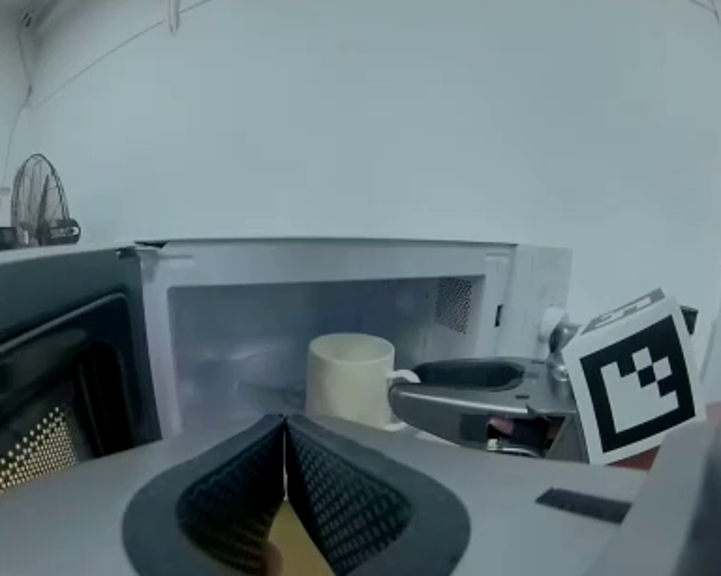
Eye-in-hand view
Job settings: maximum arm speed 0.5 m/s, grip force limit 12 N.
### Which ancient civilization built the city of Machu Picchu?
The Inca

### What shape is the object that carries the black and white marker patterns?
A cube

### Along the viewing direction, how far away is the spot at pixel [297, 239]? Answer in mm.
179

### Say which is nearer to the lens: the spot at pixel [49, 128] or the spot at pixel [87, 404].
spot at pixel [87, 404]

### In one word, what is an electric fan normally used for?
Cooling

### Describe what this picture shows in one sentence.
Two grippers are in front of an open microwave, with one of them at the handle of a cream mug.

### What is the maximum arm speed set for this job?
The maximum arm speed is 0.5 m/s.

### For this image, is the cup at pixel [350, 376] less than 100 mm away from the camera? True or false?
False.

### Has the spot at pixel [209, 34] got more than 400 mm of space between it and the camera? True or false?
True.

